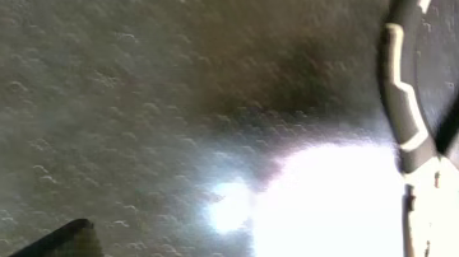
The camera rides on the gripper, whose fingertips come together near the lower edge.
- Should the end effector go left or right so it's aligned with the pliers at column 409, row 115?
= right
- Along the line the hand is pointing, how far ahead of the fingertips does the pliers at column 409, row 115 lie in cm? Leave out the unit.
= 10.9
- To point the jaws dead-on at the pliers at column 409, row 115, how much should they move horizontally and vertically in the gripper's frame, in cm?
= right: 5.1 / down: 2.5
